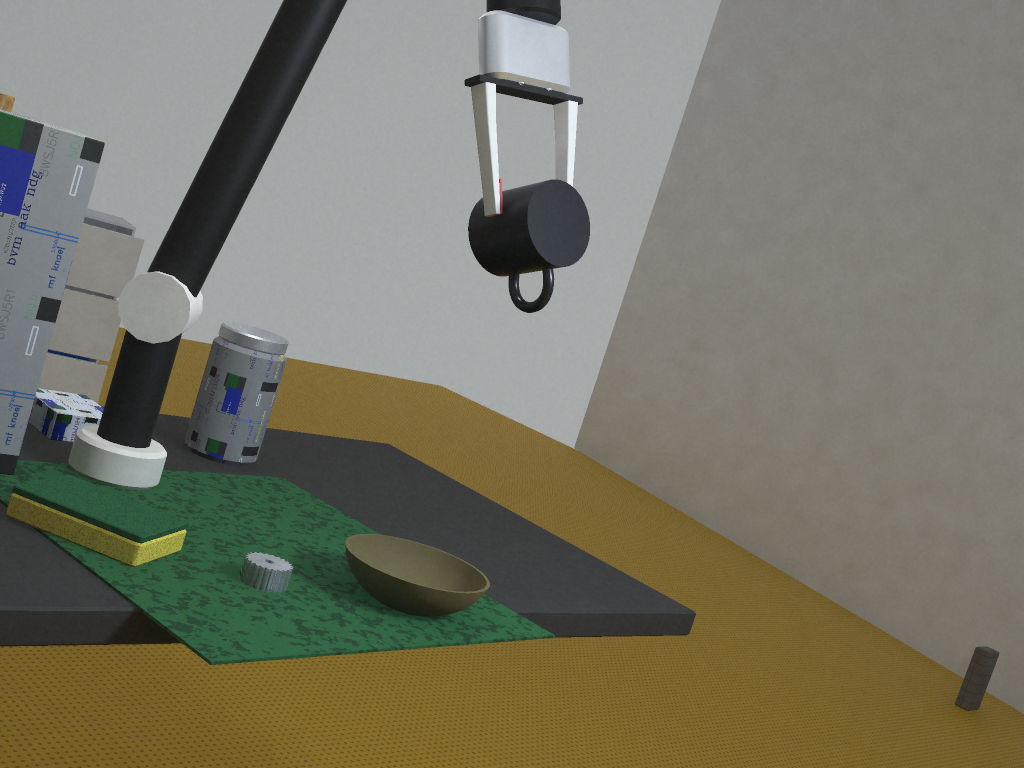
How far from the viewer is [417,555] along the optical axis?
1.116m

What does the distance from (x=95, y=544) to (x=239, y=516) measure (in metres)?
0.220

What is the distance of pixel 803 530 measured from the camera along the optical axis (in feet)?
17.070

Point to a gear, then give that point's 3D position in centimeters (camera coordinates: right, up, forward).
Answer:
(265, 572), at (-19.0, -14.5, 98.1)

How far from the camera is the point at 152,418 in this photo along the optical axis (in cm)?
114.4

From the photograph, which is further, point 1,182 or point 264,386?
point 264,386

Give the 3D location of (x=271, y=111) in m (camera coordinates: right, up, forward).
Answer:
(-0.208, 0.236, 1.104)

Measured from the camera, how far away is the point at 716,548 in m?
5.290

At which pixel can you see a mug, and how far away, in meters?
(531, 236), 1.101 meters

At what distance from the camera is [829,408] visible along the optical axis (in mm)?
5224

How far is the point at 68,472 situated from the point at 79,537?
0.192 metres

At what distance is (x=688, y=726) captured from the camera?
119.66 inches

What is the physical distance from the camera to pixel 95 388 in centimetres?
281.6

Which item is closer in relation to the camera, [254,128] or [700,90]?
[254,128]

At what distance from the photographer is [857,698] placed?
3739mm

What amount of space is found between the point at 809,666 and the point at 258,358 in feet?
9.821

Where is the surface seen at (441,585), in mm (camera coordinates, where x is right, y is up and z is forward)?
(-61, -174, 1100)

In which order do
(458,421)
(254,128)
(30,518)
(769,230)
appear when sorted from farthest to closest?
1. (458,421)
2. (769,230)
3. (254,128)
4. (30,518)

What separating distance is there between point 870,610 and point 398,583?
4143mm
